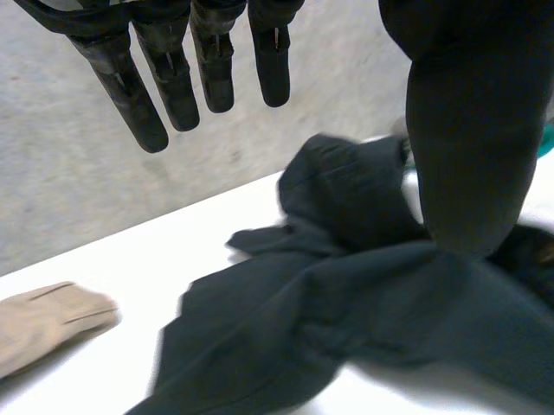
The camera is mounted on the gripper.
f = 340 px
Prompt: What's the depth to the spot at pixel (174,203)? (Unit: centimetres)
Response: 75.2

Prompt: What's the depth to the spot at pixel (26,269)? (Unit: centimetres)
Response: 62.7

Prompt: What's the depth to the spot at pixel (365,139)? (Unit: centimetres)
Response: 98.4

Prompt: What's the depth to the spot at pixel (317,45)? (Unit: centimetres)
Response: 83.5

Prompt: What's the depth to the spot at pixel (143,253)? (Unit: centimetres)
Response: 56.7

